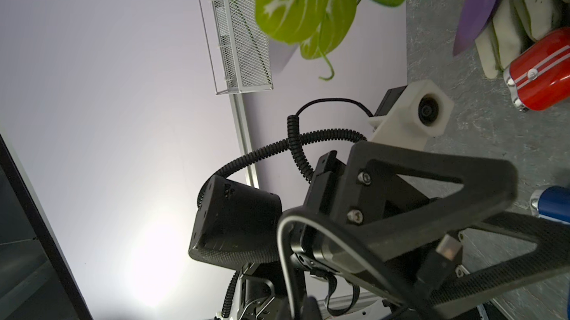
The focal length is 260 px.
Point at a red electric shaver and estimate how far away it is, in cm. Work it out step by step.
Pixel: (550, 68)
Edge pixels: (537, 42), (569, 96)
Apparent size = √((569 - 537)² + (96 - 42)²) = 63 px
True size ≈ 5.3 cm
Depth = focal length · true size / apparent size = 260 · 5.3 / 63 = 21.9 cm
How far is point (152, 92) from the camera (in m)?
0.600
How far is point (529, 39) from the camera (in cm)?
27.1
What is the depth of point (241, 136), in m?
0.616
